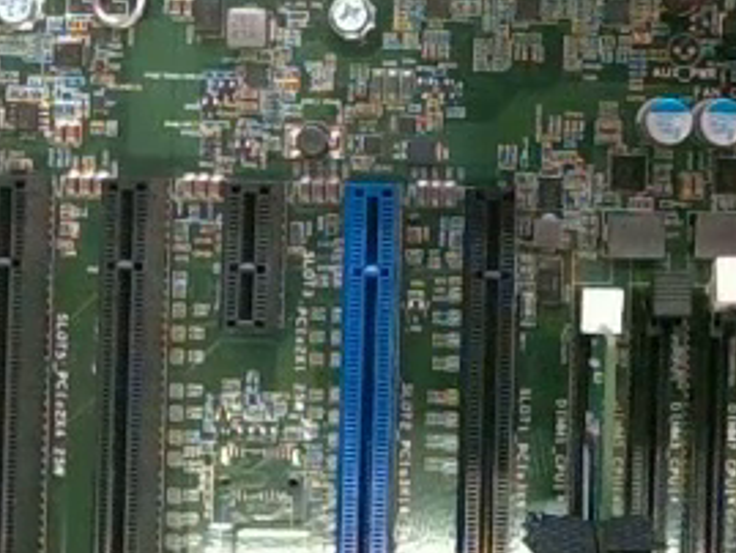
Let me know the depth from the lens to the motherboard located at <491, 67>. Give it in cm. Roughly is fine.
Around 19 centimetres

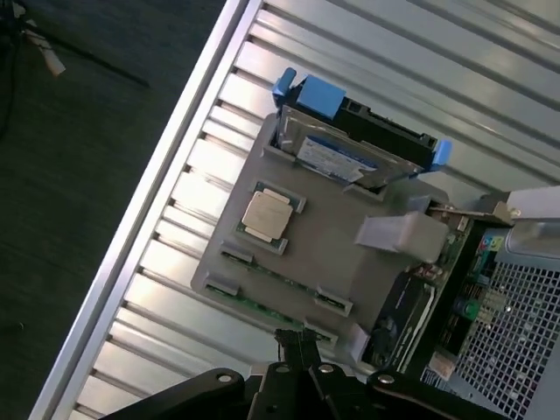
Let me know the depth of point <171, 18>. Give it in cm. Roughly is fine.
Around 125 centimetres

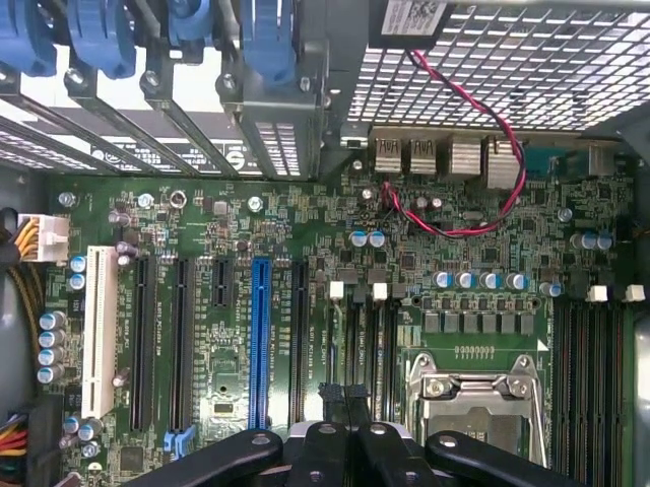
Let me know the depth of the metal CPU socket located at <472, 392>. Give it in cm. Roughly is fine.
Around 21 centimetres

